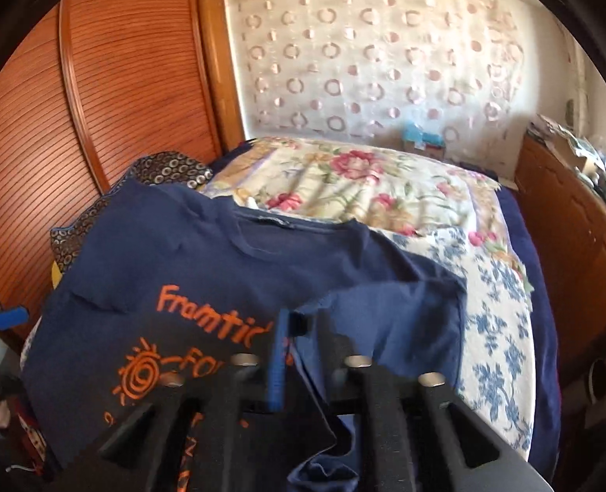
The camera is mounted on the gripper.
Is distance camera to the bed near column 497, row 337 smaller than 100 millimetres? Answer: Nope
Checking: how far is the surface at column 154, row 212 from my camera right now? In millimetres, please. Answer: 292 millimetres.
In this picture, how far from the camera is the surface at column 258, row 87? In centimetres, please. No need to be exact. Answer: Estimated at 174 centimetres.
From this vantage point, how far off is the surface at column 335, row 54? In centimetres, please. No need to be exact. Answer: Its depth is about 135 centimetres.
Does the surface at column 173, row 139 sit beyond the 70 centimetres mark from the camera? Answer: Yep
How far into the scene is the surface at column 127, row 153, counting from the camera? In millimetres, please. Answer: It's 707 millimetres away.
